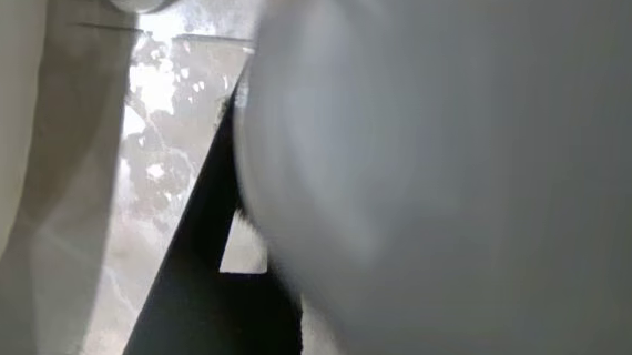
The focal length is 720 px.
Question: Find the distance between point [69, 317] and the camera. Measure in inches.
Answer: 27.5 inches

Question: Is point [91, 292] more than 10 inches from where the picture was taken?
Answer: yes

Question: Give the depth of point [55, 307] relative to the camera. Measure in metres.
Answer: 0.696 metres

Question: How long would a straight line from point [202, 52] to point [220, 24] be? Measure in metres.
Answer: 0.032 metres

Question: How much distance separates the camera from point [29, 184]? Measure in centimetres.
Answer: 68.1 centimetres

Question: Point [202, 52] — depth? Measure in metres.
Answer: 0.688 metres

